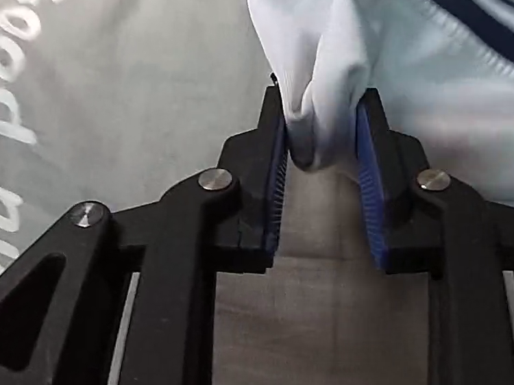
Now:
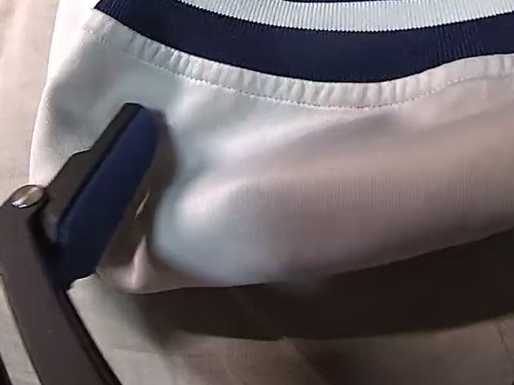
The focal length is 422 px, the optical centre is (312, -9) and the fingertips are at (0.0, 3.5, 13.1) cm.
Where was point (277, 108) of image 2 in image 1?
[481, 67]
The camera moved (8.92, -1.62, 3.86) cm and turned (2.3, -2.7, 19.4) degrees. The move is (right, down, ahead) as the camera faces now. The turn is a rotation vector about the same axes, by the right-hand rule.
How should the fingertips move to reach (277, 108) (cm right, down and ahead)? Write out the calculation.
Same point in image 1: (481, 67)
Lens distortion: too large to triangulate
Estimated depth ≈ 11.0 cm
Right of the camera = (x - centre x) * depth / focal length = (277 - 312) * 11.0 / 422 = -0.9 cm
Down from the camera = (y - centre y) * depth / focal length = (108 - (-9)) * 11.0 / 422 = 3.0 cm
Offset = (right, down, depth) - fingertips = (-0.9, 3.0, 11.0) - (0.0, 3.5, 13.1) = (-0.9, -0.5, -2.1) cm
Between the fingers? yes
